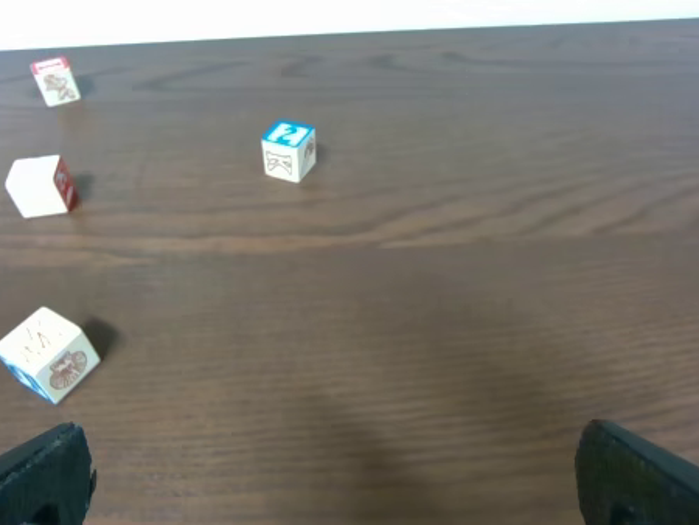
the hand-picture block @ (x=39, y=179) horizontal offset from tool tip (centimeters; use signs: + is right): -19.0
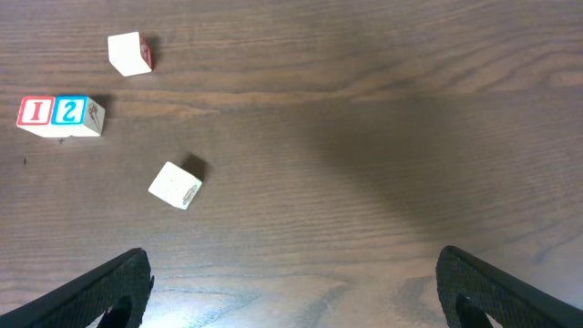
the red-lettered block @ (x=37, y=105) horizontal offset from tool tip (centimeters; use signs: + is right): -23.5
